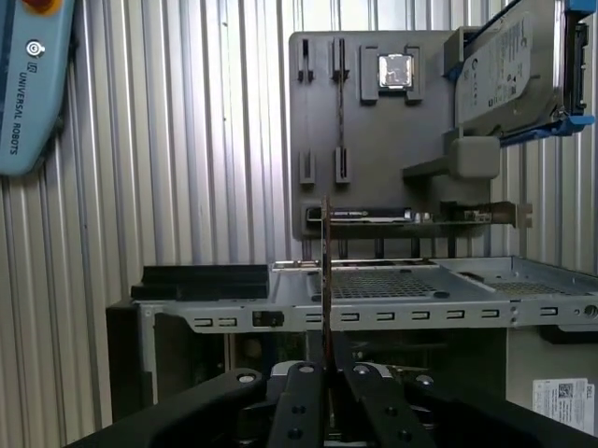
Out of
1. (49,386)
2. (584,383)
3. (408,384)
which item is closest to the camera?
(408,384)

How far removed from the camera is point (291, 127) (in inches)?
15.01

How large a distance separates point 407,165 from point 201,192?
21.9 centimetres

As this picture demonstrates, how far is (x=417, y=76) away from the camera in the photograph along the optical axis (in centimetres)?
37.1

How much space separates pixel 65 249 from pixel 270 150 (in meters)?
0.244

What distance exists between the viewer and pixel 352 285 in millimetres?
284

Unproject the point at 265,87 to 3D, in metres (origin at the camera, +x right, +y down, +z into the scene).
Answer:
(-0.036, -0.148, 0.386)

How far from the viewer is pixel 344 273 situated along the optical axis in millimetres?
324

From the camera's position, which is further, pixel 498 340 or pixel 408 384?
pixel 498 340

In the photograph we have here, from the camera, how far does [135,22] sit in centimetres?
38.0

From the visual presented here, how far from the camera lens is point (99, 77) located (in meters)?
0.382

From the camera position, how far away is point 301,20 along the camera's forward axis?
382 mm

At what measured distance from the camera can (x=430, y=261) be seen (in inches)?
14.74

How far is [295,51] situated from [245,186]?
0.146 metres

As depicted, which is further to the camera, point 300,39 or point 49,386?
point 49,386

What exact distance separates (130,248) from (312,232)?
0.199 m

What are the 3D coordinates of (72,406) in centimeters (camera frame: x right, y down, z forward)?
(-25.3, 19.8, 40.6)

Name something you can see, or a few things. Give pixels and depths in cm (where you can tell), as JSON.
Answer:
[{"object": "thin strip", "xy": [324, 270]}, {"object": "pale blue pendant", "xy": [27, 84], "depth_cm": 35.1}]
